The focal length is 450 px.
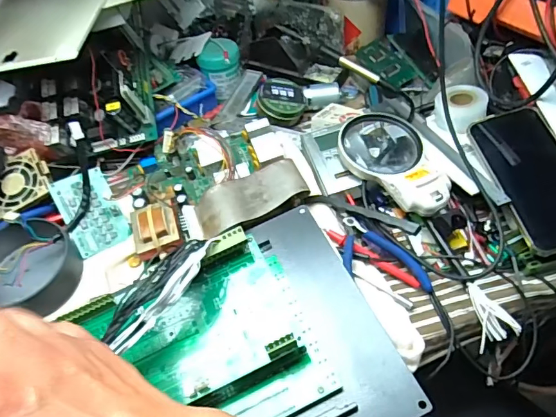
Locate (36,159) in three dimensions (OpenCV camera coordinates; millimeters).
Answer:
(-283, -57, 524)

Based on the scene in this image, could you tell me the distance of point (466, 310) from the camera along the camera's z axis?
17.18 inches

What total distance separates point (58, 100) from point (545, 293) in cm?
58.1

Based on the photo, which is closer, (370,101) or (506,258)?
(506,258)

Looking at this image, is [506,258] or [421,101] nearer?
[506,258]

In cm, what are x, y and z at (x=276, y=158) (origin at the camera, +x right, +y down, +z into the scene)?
(-0.2, -5.8, 51.9)

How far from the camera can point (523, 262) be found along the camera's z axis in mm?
445

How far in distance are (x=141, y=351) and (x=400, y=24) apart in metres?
0.589

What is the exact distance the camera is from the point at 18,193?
20.05 inches

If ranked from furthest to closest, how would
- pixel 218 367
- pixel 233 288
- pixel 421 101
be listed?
pixel 421 101 → pixel 233 288 → pixel 218 367

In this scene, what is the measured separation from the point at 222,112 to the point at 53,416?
47.7 centimetres

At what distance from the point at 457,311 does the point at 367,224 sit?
0.122m

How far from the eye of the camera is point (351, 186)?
505mm

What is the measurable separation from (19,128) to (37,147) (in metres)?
0.029

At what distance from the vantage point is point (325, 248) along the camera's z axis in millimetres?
445

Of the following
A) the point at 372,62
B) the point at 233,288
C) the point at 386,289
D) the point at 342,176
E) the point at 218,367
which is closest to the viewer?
the point at 218,367

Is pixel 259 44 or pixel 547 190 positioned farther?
pixel 259 44

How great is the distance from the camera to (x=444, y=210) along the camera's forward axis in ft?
1.495

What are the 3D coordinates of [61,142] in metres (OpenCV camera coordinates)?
(-0.257, -0.078, 0.531)

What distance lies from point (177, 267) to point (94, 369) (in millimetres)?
155

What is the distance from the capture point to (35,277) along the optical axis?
0.487 m

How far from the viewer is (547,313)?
1.633ft

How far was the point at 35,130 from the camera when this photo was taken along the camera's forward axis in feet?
1.723
